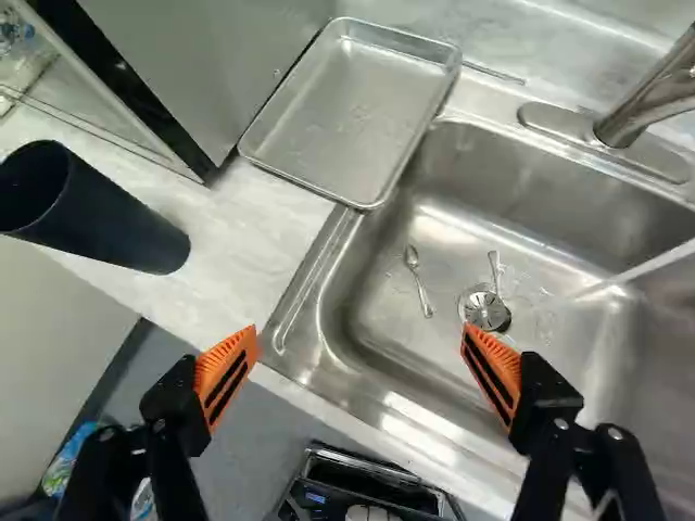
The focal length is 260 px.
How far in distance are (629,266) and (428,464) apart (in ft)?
1.61

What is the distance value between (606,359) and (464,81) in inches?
21.45

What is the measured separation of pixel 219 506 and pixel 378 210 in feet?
4.37

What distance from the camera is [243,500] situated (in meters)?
1.00

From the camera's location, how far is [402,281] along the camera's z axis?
1.772 ft

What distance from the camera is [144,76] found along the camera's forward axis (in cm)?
23.0

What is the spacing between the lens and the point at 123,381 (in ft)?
3.83

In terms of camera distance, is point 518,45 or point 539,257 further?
point 539,257

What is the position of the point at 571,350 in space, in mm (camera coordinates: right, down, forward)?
(408, 149, 481)

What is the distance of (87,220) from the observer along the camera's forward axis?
218 millimetres

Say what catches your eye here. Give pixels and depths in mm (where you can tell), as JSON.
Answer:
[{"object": "thin water stream", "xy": [652, 266]}, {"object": "sink basin", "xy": [434, 207], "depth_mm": 544}, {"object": "shallow metal tray", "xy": [345, 114], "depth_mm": 399}]

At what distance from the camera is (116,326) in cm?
108.3

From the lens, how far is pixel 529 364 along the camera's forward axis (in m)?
0.12

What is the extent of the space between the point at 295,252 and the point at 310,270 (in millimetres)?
33

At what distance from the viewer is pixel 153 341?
3.964 ft

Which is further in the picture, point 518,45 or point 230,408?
point 230,408

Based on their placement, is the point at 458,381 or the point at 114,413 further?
the point at 114,413

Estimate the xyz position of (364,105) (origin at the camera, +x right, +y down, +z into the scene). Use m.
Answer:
(0.012, -0.259, 0.401)
